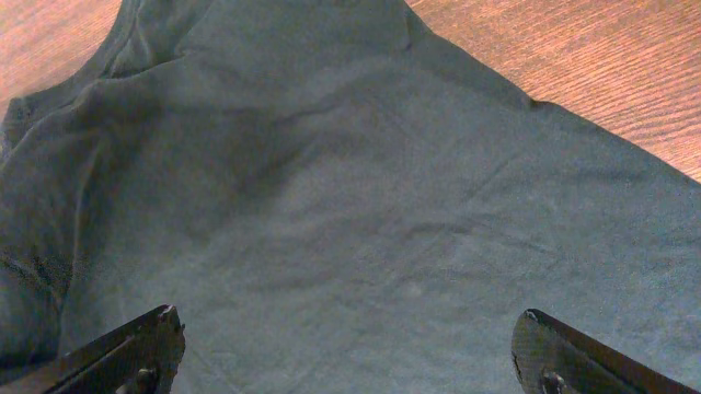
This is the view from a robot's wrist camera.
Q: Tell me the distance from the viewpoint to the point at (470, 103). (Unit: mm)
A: 262 mm
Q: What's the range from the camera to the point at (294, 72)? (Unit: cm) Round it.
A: 29 cm
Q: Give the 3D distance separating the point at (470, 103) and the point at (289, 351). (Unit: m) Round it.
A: 0.24 m
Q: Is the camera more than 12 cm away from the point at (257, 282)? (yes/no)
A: yes
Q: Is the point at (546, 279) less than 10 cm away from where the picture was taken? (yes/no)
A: no
